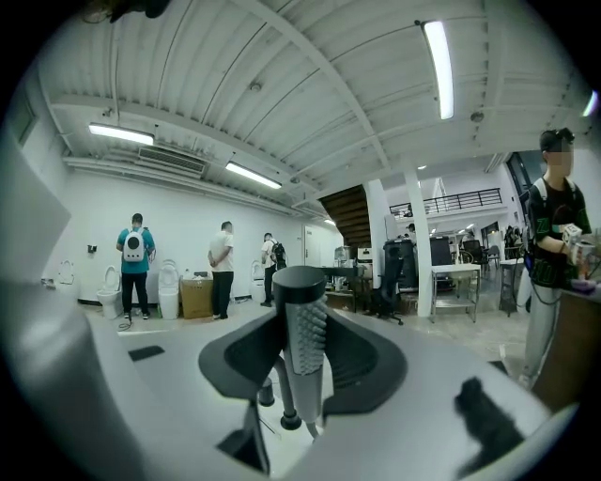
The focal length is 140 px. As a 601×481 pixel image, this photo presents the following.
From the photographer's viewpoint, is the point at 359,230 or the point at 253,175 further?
the point at 359,230

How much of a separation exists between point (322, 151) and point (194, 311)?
3687mm

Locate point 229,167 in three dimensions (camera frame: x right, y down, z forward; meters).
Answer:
(-1.302, -1.279, 2.178)

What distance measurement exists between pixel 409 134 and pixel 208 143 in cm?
346.9

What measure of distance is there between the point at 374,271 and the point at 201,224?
400.4cm

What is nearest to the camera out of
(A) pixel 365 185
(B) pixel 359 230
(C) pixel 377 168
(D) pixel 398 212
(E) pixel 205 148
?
(E) pixel 205 148

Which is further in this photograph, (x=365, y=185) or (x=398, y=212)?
(x=398, y=212)

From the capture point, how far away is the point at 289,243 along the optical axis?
493.1cm

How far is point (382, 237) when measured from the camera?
131.42 inches

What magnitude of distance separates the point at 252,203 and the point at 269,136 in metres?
2.142

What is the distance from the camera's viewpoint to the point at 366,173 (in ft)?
8.856

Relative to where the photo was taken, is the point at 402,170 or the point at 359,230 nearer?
the point at 402,170

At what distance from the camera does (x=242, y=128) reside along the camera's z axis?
1766mm

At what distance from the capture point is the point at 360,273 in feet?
8.507

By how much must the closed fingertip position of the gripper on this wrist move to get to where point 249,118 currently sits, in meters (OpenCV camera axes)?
(-0.777, -1.807, 1.503)

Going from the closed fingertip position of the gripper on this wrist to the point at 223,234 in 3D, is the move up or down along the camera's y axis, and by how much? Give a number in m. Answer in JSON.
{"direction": "up", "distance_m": 0.156}

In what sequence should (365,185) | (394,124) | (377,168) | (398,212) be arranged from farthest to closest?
(398,212) > (365,185) > (377,168) > (394,124)

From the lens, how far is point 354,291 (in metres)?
2.286

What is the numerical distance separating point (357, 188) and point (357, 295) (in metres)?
2.610

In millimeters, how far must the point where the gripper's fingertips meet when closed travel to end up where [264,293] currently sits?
3655

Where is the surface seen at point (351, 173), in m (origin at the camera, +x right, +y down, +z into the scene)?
(1.074, -1.506, 2.933)

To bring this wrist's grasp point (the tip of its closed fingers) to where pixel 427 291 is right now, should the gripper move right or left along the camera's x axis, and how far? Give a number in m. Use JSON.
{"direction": "right", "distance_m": 2.026}

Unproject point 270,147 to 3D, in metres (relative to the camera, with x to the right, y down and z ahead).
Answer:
(-0.593, -1.671, 2.275)

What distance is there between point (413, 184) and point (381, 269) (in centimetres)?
185.1

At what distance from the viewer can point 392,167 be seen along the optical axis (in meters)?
2.398

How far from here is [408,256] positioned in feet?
7.829

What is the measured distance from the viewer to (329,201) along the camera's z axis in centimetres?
411.3
